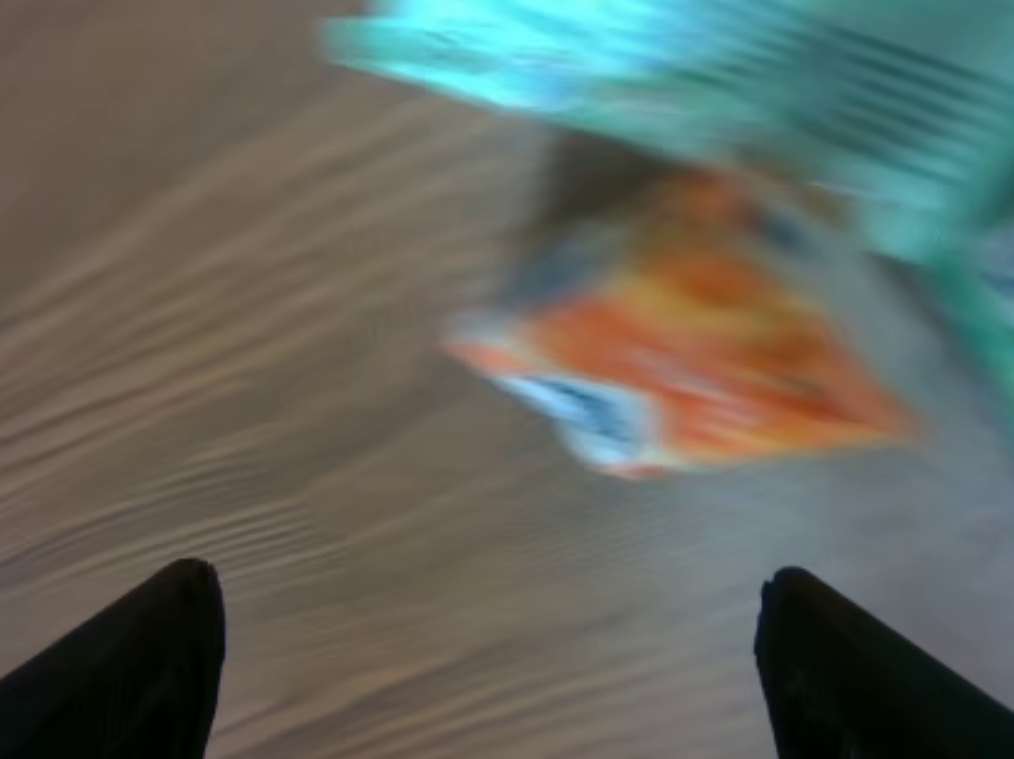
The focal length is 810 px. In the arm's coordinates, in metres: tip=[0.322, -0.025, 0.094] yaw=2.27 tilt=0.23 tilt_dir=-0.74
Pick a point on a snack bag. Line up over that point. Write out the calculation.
Snack bag: at (688, 330)
Going straight down, the gripper lands at: (603, 268)
Gap right in the picture ~ 0.021 m
Gap up in the picture ~ -0.011 m
Picture right, in the arm's axes = (cos(yaw), sin(yaw)) = (cos(2.27), sin(2.27)) = (-0.644, 0.765)
Picture up, in the arm's axes = (-sin(yaw), cos(yaw)) = (-0.765, -0.644)
Move = gap right * picture right + gap up * picture up = 0.021 * (-0.644, 0.765) + (-0.011) * (-0.765, -0.644) = (-0.005, 0.023) m
Target = tip + move = (0.322, -0.025) + (-0.005, 0.023) = (0.317, -0.002) m
Length of the move = sqrt((-0.005)**2 + 0.023**2) = 0.024 m
Lined up already (within 0.02 m)? 0.024 >= 0.02, so no
